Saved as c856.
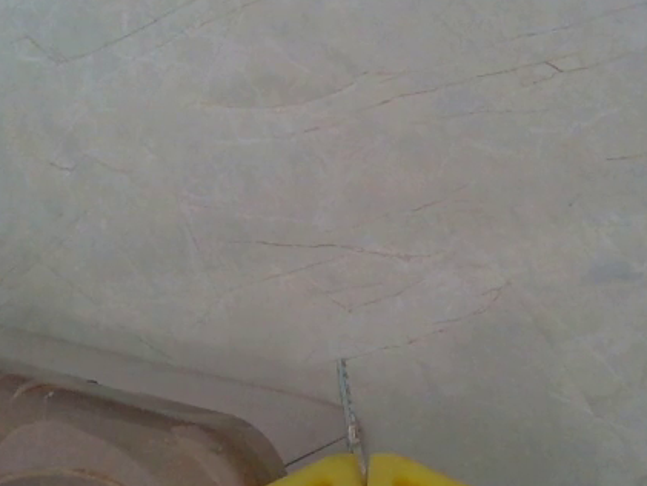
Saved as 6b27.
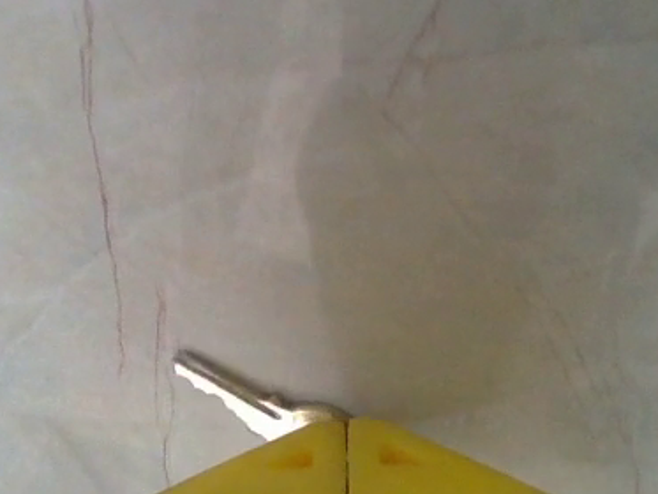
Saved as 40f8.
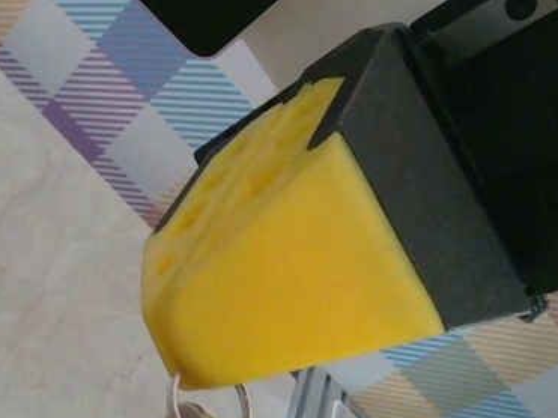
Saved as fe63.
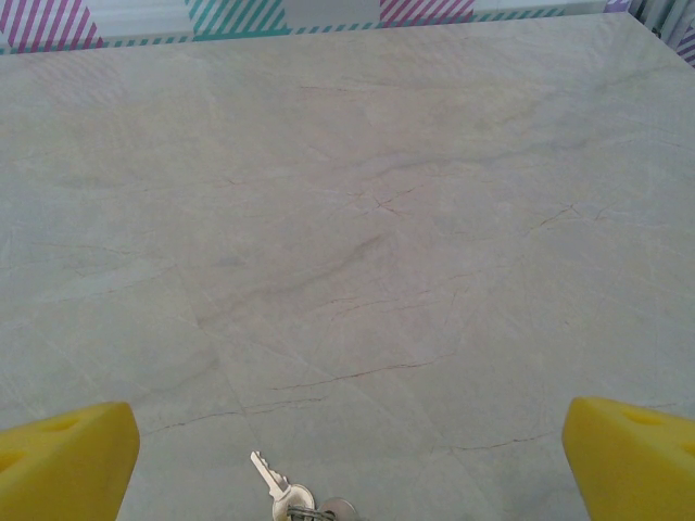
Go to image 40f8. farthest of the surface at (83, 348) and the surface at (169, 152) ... The surface at (169, 152).
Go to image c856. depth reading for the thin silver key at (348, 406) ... 16.7 cm.
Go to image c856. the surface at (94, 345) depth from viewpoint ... 19.3 cm.
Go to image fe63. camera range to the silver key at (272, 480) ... 14.4 cm.
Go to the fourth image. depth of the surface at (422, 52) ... 33.4 cm.
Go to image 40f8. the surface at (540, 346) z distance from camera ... 69.3 cm.
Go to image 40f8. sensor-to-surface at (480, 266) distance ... 10.8 cm.
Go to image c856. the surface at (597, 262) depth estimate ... 15.6 cm.
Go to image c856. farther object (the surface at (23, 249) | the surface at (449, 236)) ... The surface at (23, 249).
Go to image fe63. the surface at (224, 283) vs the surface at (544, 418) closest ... The surface at (544, 418).
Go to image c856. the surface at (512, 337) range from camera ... 15.9 cm.
